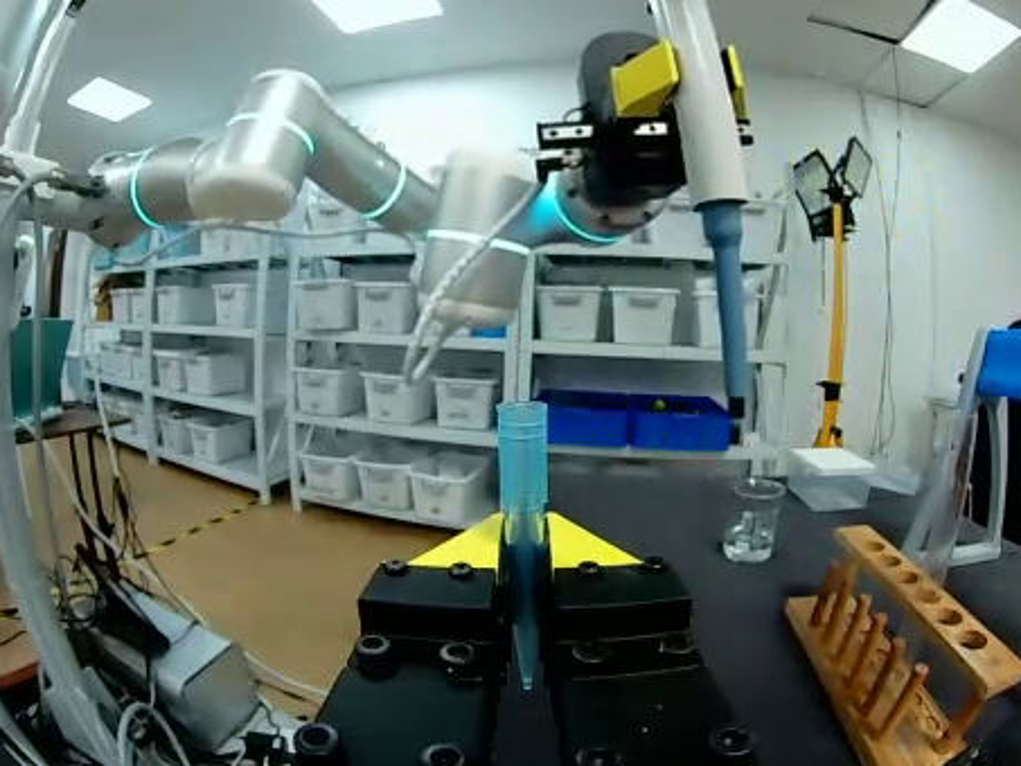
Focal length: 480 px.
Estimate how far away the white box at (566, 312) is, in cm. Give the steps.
True size ≈ 24.8 cm
Endpoints: (540, 312), (599, 314)
Apparent size = √((599 - 540)² + (314 - 312)²) = 59 px
Depth = focal length × true size / apparent size = 480 × 24.8 / 59 = 201.8 cm
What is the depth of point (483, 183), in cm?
41.1
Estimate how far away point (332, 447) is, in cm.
236.6
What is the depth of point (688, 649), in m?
0.069
